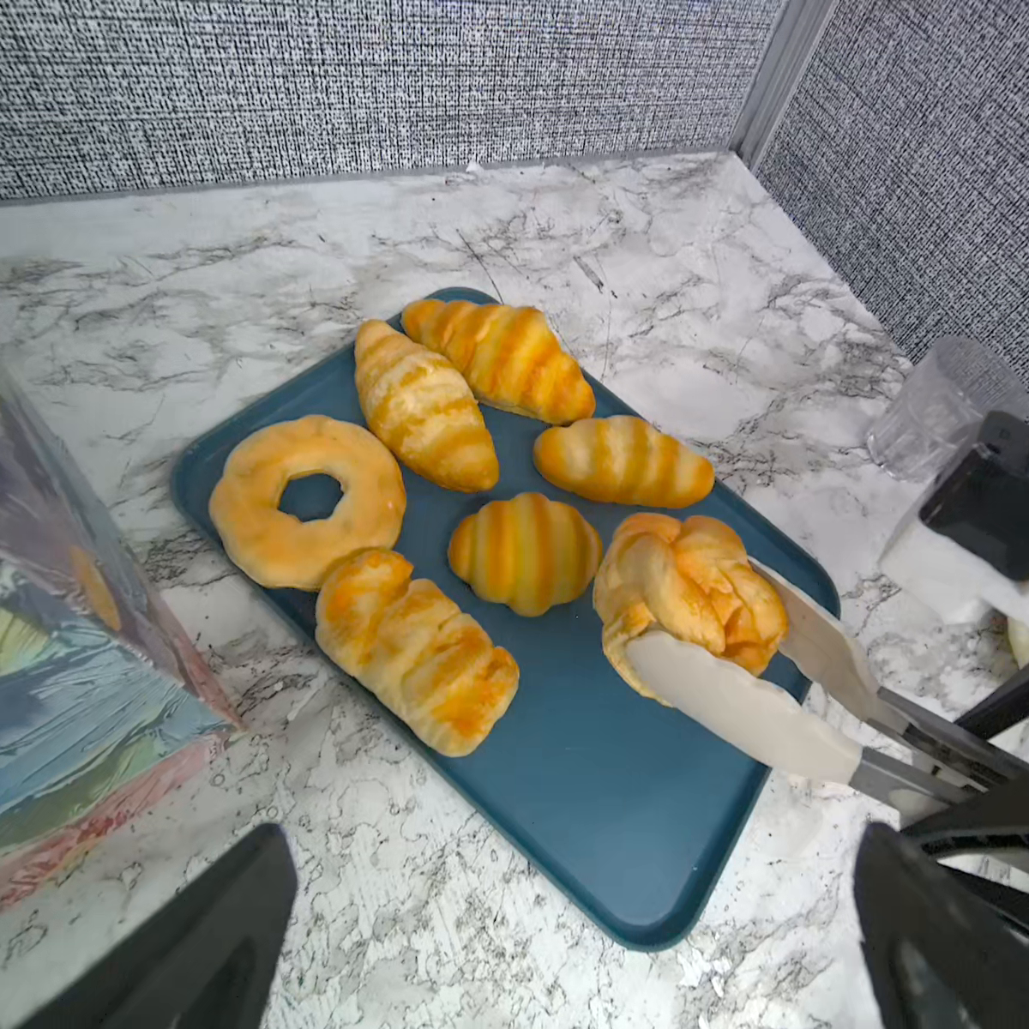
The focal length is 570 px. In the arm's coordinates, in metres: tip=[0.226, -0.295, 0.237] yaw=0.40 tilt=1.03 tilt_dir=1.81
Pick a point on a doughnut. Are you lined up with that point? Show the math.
Doughnut: at (278, 548)
Spot straight below the gripper: (449, 884)
Offset right in the image ≈ -0.108 m
Offset up in the image ≈ 0.148 m
Image right, in the arm's axes = (cos(yaw), sin(yaw)) = (cos(0.40), sin(0.40)) = (0.921, 0.389)
Image up, in the arm's axes = (-sin(yaw), cos(yaw)) = (-0.389, 0.921)
Move = offset right · image right + offset up · image up = -0.108 · (0.921, 0.389) + 0.148 · (-0.389, 0.921) = (-0.157, 0.094) m
New position = tip + move = (0.226, -0.295) + (-0.157, 0.094) = (0.069, -0.201) m
Distance to move = √((-0.157)² + 0.094²) = 0.183 m
Lined up (within 0.02 m)? 0.183 ≥ 0.02, so no
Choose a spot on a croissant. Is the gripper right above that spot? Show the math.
Croissant: at (392, 630)
Spot straight below the gripper: (449, 884)
Offset right in the image ≈ -0.041 m
Offset up in the image ≈ 0.102 m
Image right, in the arm's axes = (cos(yaw), sin(yaw)) = (cos(0.40), sin(0.40)) = (0.921, 0.389)
Image up, in the arm's axes = (-sin(yaw), cos(yaw)) = (-0.389, 0.921)
Move = offset right · image right + offset up · image up = -0.041 · (0.921, 0.389) + 0.102 · (-0.389, 0.921) = (-0.077, 0.078) m
New position = tip + move = (0.226, -0.295) + (-0.077, 0.078) = (0.149, -0.217) m
Distance to move = √((-0.077)² + 0.078²) = 0.110 m
Lined up (within 0.02 m)? 0.110 ≥ 0.02, so no
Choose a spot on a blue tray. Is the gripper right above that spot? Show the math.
Blue tray: at (598, 777)
Spot straight below the gripper: (449, 884)
Offset right in the image ≈ 0.078 m
Offset up in the image ≈ 0.048 m
Image right, in the arm's axes = (cos(yaw), sin(yaw)) = (cos(0.40), sin(0.40)) = (0.921, 0.389)
Image up, in the arm's axes = (-sin(yaw), cos(yaw)) = (-0.389, 0.921)
Move = offset right · image right + offset up · image up = 0.078 · (0.921, 0.389) + 0.048 · (-0.389, 0.921) = (0.053, 0.075) m
New position = tip + move = (0.226, -0.295) + (0.053, 0.075) = (0.279, -0.220) m
Distance to move = √(0.053² + 0.075²) = 0.092 m
Lined up (within 0.02 m)? 0.092 ≥ 0.02, so no
